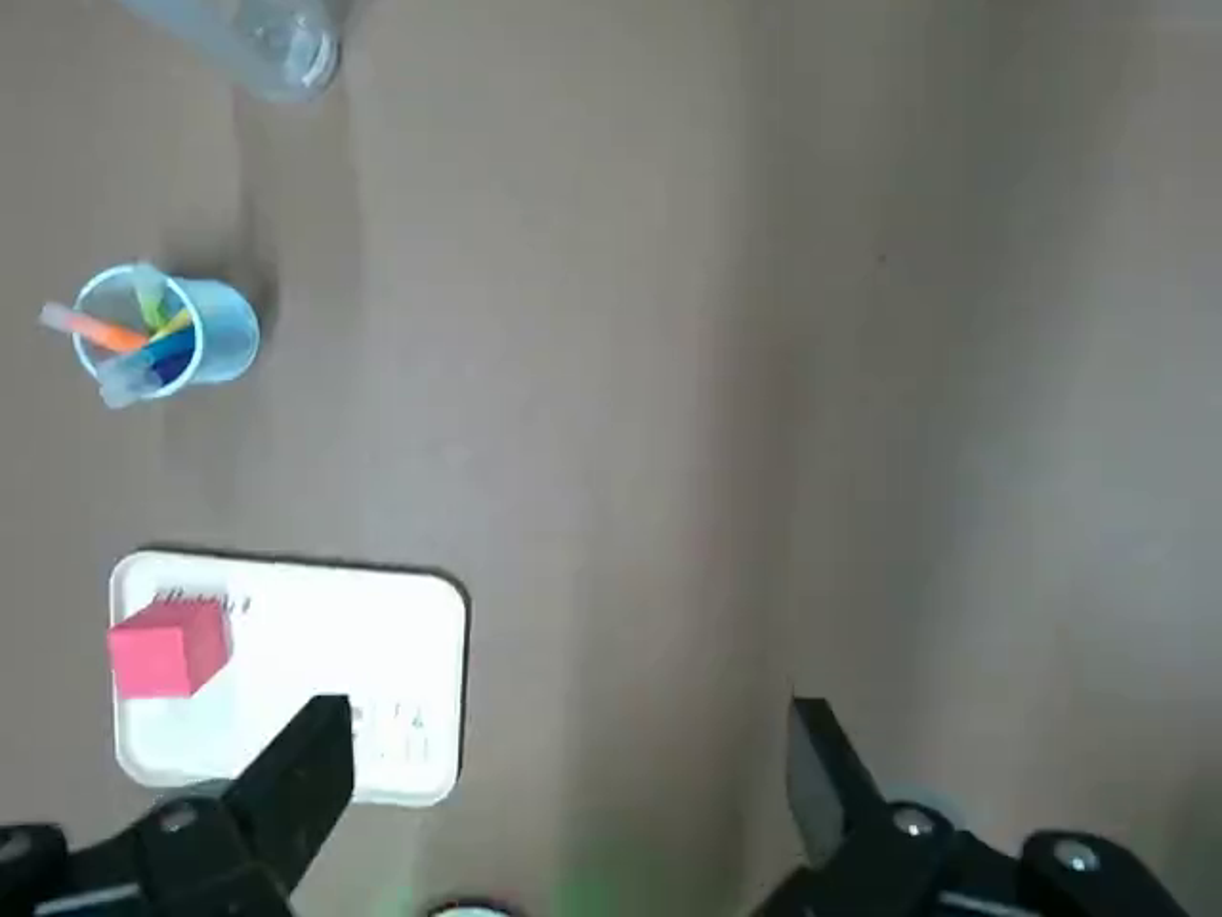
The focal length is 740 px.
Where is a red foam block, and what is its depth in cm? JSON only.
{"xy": [172, 644], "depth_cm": 58.4}
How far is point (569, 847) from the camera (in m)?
0.699
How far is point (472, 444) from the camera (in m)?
0.621
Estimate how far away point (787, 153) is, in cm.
58.0
